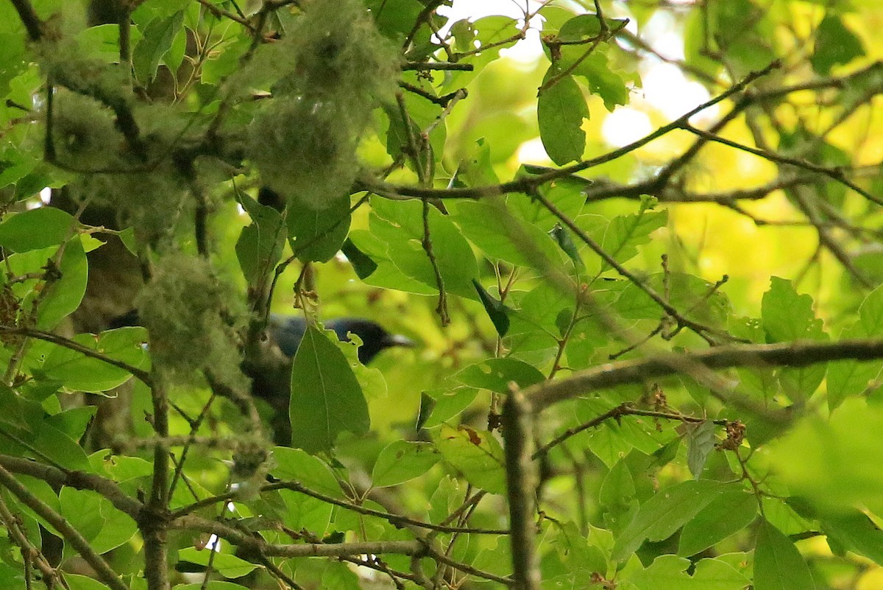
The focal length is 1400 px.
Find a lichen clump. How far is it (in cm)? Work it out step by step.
Pixel: (190, 320)
Opposite edges: (164, 257), (222, 382)
Size in the image = √((222 − 164)² + (382 − 257)²) = 138 px
True size ≈ 7.6 cm
Distance = focal length × true size / size in the image = 1400 × 7.6 / 138 = 77.1 cm
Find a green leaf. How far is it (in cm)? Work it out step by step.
Pixel: (323, 395)
Opposite edges: (317, 328), (327, 449)
Size in the image = √((327 − 317)² + (449 − 328)²) = 121 px
True size ≈ 7.6 cm
Distance = focal length × true size / size in the image = 1400 × 7.6 / 121 = 87.9 cm
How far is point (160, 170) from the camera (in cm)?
77.5
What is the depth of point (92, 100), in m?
0.759
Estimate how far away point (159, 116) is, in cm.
77.7
